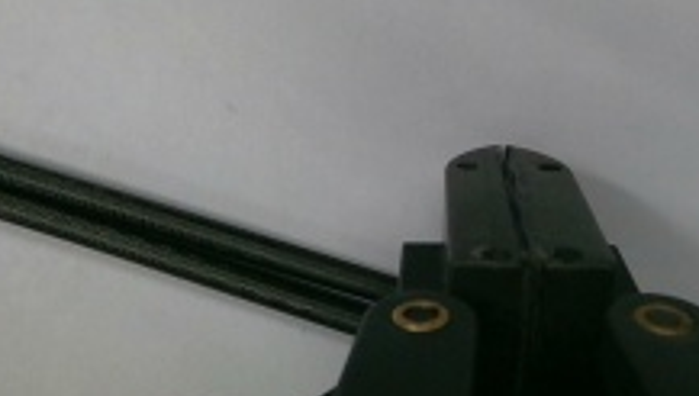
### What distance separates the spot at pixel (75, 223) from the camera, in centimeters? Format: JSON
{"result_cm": 11.8}

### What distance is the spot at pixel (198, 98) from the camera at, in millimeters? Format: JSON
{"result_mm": 119}

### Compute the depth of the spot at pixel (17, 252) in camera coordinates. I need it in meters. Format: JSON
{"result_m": 0.120}

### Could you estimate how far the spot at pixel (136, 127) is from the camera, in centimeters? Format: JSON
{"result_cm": 11.9}

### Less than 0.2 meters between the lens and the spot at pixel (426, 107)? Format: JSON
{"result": true}

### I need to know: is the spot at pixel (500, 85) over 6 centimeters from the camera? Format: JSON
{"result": true}

